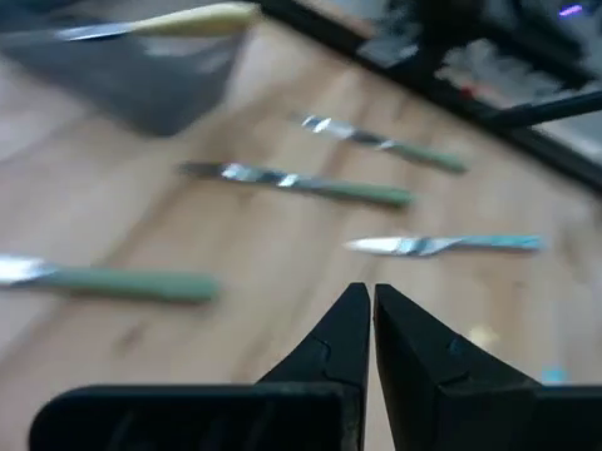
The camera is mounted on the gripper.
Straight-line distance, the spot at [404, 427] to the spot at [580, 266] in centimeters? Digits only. 45.9
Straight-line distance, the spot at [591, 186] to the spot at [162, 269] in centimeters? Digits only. 59.4
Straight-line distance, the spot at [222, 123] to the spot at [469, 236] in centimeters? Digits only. 26.7
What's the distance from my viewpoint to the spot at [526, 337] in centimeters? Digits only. 33.2
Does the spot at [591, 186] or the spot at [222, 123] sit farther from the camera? spot at [591, 186]
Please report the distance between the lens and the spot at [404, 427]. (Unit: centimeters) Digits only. 7.4
